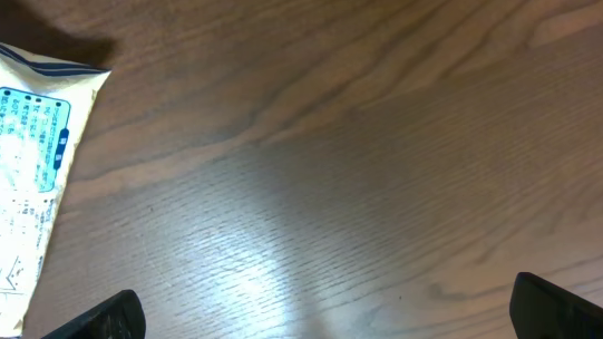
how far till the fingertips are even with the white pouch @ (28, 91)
About 0.125 m
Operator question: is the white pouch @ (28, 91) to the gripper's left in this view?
Yes
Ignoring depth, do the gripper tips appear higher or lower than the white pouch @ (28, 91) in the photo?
Lower
